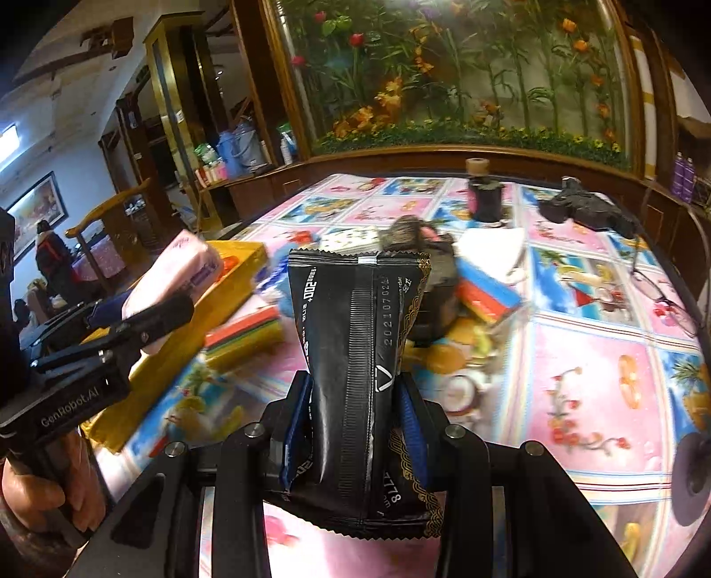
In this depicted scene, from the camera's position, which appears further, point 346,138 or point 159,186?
point 159,186

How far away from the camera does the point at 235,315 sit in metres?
0.30

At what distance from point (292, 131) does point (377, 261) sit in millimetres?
1633

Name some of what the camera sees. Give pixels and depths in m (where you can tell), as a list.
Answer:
- white cloth (490, 251): 0.259 m
- black pouch (360, 355): 0.102 m
- glasses (653, 285)

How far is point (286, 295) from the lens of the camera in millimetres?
289

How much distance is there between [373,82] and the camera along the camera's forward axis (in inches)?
40.11

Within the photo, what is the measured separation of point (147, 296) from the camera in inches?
5.21

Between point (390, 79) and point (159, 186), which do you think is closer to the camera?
point (390, 79)

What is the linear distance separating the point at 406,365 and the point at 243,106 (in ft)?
7.48

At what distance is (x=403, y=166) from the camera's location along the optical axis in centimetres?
120.7

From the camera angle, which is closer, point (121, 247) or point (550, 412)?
point (550, 412)

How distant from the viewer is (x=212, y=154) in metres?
1.68

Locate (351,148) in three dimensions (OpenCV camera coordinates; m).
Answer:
(0.001, -0.859, 1.303)

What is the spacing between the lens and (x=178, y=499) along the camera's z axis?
0.05 meters

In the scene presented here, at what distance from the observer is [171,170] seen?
11.127 feet

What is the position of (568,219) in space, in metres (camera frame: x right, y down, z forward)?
(0.362, -0.146, 0.329)

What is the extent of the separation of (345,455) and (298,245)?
29.8cm

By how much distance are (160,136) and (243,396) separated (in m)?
4.80
